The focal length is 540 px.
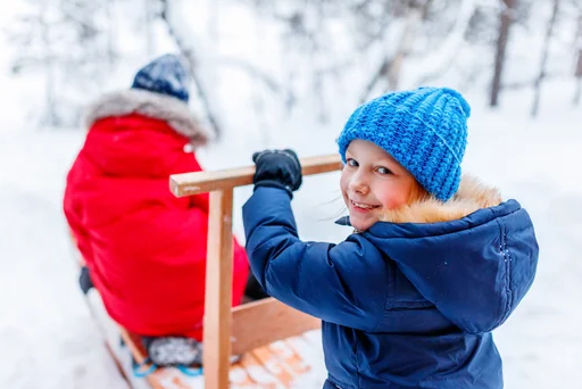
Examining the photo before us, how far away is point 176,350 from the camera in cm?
249

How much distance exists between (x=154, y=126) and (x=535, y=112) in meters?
4.11

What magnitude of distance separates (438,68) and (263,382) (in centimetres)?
556

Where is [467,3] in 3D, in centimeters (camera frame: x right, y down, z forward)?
(199, -214, 604)

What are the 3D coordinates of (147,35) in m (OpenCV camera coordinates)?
(-2.43, -2.69, 9.21)

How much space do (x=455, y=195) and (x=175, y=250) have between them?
4.49 feet

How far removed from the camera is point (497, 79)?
6022 millimetres

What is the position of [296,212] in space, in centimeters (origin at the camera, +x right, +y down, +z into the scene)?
(4, 15, 458)

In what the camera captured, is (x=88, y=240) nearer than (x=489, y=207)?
No

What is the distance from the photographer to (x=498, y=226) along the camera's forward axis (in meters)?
1.28

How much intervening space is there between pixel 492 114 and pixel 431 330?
4.85m

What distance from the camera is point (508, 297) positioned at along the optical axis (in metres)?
1.33

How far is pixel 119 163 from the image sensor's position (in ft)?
7.81

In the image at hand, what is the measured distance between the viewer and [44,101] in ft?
34.4

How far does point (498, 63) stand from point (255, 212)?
5.29 m

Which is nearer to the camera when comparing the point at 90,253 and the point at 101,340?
the point at 90,253

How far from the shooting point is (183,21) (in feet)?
22.6

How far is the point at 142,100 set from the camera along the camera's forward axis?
2.47m

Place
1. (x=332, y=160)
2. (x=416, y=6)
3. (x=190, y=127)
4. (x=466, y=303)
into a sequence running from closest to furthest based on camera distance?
1. (x=466, y=303)
2. (x=332, y=160)
3. (x=190, y=127)
4. (x=416, y=6)

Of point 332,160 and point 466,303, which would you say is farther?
point 332,160

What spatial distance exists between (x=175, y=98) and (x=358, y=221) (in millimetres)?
1524

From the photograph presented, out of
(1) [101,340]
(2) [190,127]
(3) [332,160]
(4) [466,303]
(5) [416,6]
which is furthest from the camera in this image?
(5) [416,6]

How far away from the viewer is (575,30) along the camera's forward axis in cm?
498
